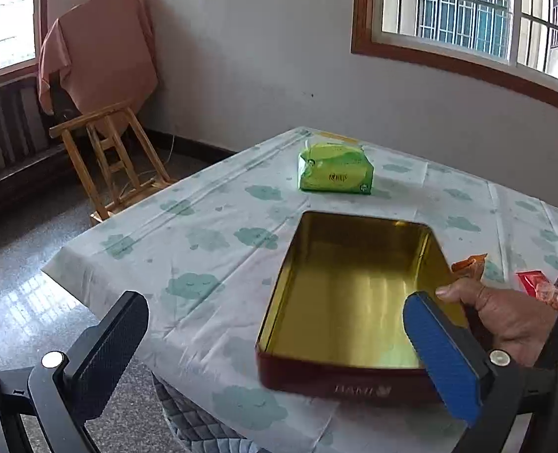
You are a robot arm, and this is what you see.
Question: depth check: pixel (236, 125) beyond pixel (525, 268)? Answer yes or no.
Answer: yes

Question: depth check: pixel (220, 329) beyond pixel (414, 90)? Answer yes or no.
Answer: no

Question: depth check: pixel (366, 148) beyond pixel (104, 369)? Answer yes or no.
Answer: yes

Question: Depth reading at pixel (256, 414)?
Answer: Close to 23.7 centimetres.

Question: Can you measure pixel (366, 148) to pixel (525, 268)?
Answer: About 50.1 centimetres.

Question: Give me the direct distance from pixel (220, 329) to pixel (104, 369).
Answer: Around 24.5 centimetres.

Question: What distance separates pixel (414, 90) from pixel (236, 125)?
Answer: They're about 110.1 centimetres apart.

